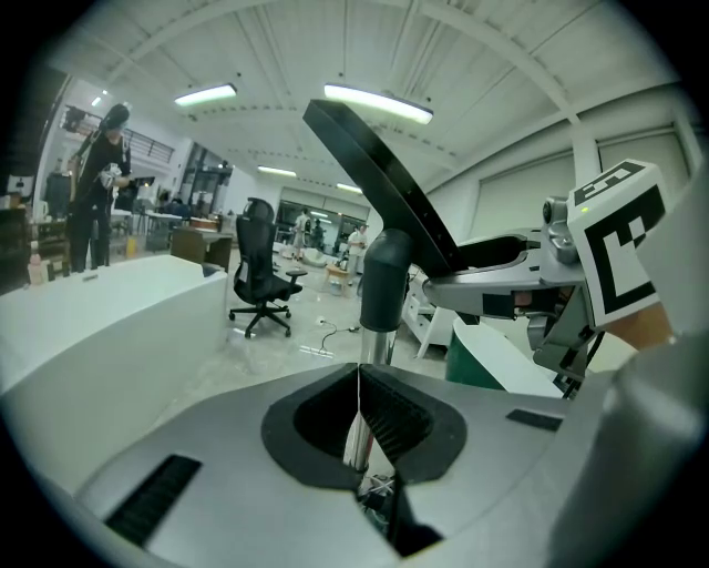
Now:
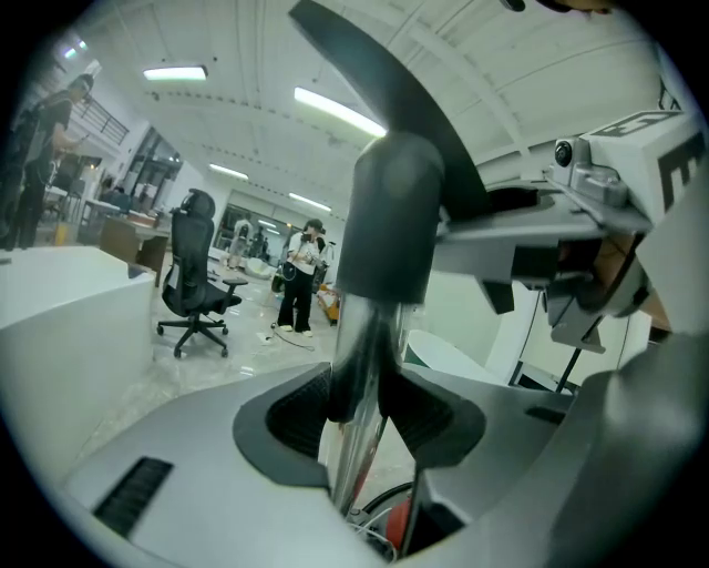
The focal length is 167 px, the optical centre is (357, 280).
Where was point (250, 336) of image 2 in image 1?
[309, 319]
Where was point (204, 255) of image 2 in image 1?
[269, 253]
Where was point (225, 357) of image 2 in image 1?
[288, 337]
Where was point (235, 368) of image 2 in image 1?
[297, 346]
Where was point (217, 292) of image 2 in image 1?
[282, 282]
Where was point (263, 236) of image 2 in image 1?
[319, 228]
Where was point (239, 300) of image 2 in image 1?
[300, 288]
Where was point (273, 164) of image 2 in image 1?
[317, 159]
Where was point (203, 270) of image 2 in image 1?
[269, 265]
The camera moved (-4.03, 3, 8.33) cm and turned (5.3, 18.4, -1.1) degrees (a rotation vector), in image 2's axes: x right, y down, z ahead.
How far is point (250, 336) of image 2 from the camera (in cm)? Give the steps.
Same point in image 1: (309, 319)
Lens distortion: too large to triangulate
Estimated depth ≈ 152.5 cm
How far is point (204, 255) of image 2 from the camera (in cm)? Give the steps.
Same point in image 1: (269, 253)
Lens distortion: too large to triangulate
Estimated depth ≈ 83.8 cm
